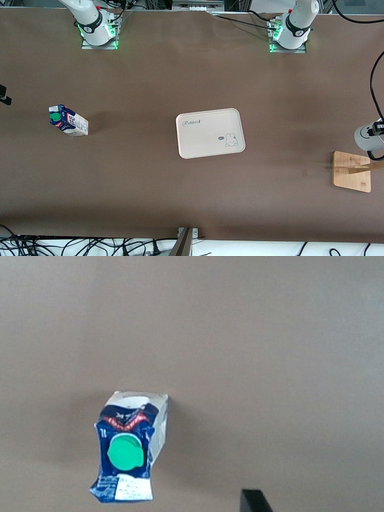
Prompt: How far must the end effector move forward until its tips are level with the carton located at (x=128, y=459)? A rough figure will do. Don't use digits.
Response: twenty-two centimetres

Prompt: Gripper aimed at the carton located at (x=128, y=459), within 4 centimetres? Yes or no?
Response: no

